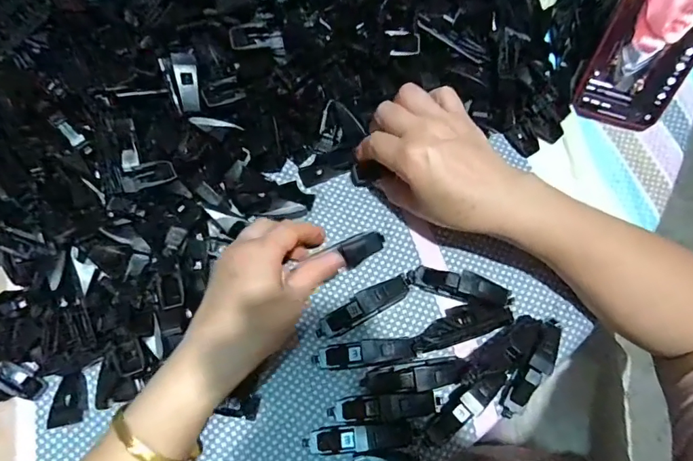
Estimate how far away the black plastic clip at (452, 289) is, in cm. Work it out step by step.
Edge pixels: (406, 277), (510, 292)
Real size ≈ 8.1 cm
Size in pixels = √((510 - 406)² + (292 - 277)²) = 105 px
Focal length ≈ 440 px
Depth = focal length · real size / size in pixels = 440 · 8.1 / 105 = 33.9 cm
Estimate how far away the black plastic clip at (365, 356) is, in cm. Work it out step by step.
Edge pixels: (313, 360), (415, 347)
Real size ≈ 7.6 cm
Size in pixels = √((415 - 313)² + (360 - 347)²) = 103 px
Depth = focal length · real size / size in pixels = 440 · 7.6 / 103 = 32.5 cm
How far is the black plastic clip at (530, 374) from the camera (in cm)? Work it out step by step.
Edge pixels: (555, 320), (509, 417)
Real size ≈ 8.0 cm
Size in pixels = √((555 - 509)² + (417 - 320)²) = 107 px
Depth = focal length · real size / size in pixels = 440 · 8.0 / 107 = 32.9 cm
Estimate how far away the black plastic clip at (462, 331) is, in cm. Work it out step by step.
Edge pixels: (412, 340), (508, 308)
Real size ≈ 7.8 cm
Size in pixels = √((508 - 412)² + (340 - 308)²) = 101 px
Depth = focal length · real size / size in pixels = 440 · 7.8 / 101 = 34.0 cm
